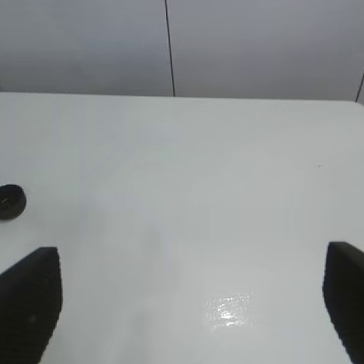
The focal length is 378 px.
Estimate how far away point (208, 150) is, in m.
0.626
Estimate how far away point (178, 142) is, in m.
0.641
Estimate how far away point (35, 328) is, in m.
0.103
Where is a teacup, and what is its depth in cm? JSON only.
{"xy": [5, 202], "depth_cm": 53.3}
